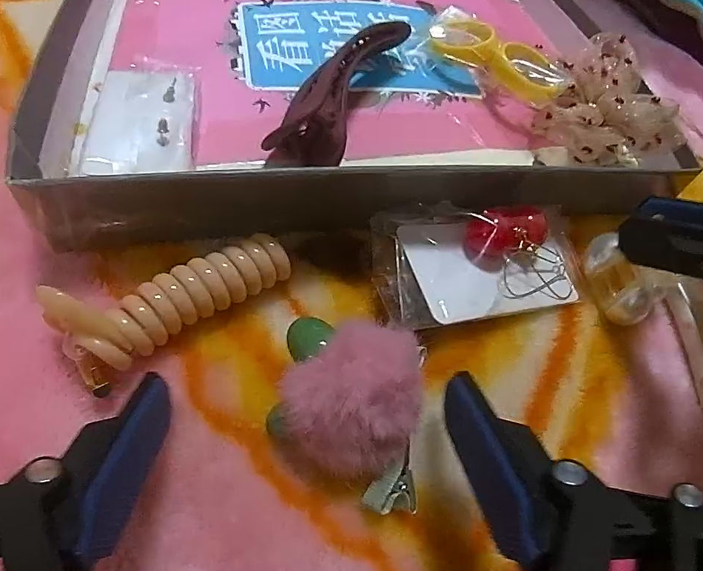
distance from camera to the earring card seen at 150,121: 16 cm
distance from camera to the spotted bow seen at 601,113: 20 cm
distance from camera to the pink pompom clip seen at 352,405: 10 cm
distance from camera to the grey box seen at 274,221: 15 cm
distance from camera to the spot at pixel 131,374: 12 cm
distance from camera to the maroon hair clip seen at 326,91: 16 cm
